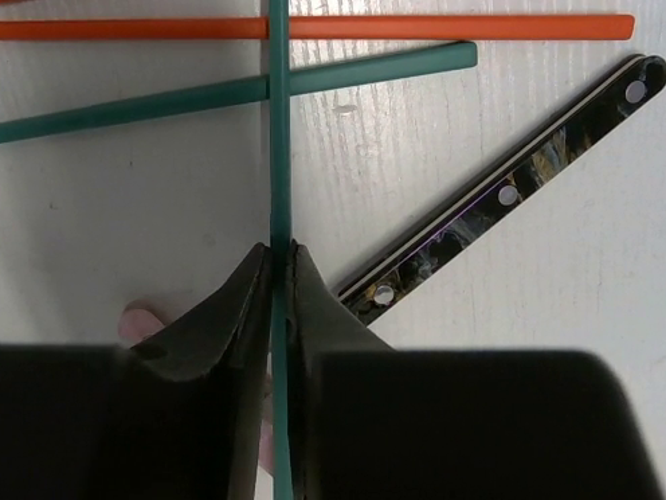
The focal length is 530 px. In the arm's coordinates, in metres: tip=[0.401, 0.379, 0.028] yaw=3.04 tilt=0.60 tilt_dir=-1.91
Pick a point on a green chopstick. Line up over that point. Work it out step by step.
Green chopstick: pixel (443, 57)
Where the gripper would land: (277, 243)
Error right in the picture ~ 0.045 m
Error up in the picture ~ 0.055 m
Picture right, in the arm's axes = (cos(yaw), sin(yaw)) = (cos(3.04), sin(3.04)) = (-0.995, 0.101)
Picture up, in the arm's axes = (-sin(yaw), cos(yaw)) = (-0.101, -0.995)
Move = error right * picture right + error up * picture up = 0.045 * (-0.995, 0.101) + 0.055 * (-0.101, -0.995) = (-0.050, -0.050) m
Target = tip + move = (0.401, 0.379) + (-0.050, -0.050) = (0.351, 0.329) m
Distance to move = sqrt((-0.050)**2 + (-0.050)**2) = 0.071 m
Already lined up (within 0.02 m)? 0.071 >= 0.02, so no
